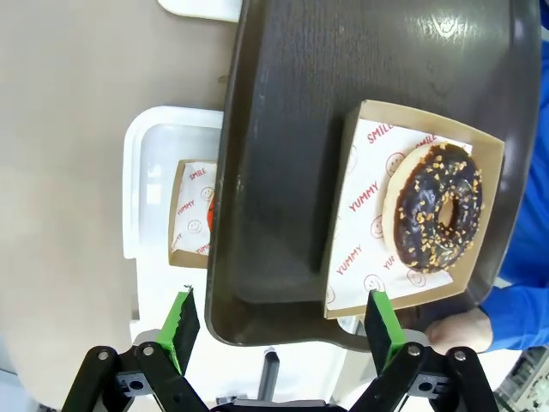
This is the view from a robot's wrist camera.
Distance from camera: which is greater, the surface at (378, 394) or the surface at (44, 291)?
the surface at (44, 291)
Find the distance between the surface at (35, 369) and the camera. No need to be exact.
0.38 m
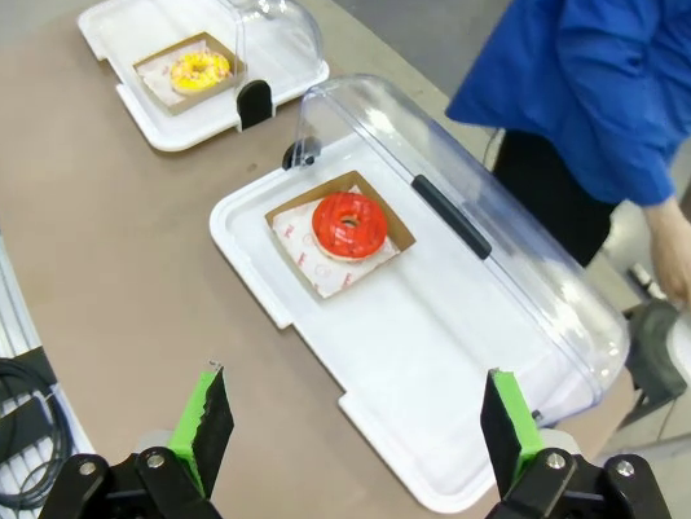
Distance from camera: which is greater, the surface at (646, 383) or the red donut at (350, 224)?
the surface at (646, 383)
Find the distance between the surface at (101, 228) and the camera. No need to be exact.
0.55 m
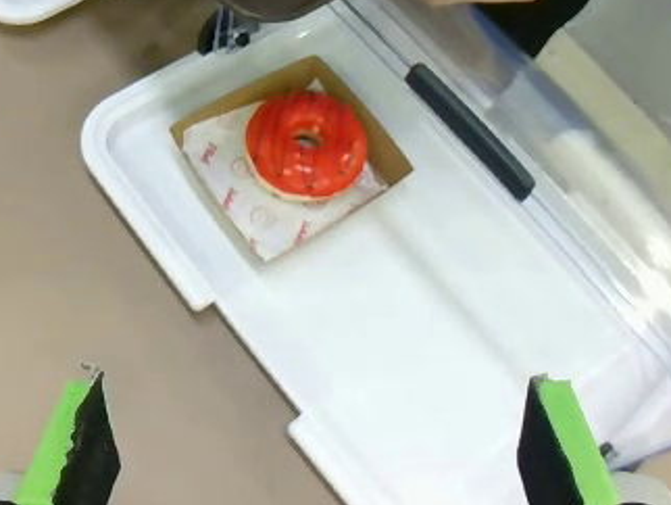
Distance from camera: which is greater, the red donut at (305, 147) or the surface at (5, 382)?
the red donut at (305, 147)
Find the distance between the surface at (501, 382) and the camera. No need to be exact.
0.54 m
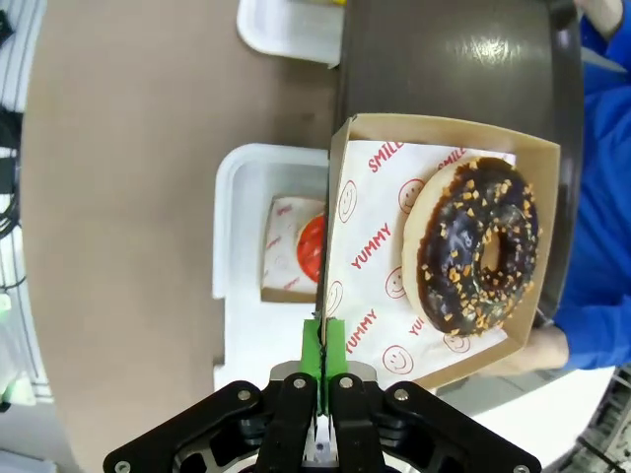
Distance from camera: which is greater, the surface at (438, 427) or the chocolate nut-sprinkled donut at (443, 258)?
the chocolate nut-sprinkled donut at (443, 258)
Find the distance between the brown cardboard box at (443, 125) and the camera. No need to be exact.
0.14 m
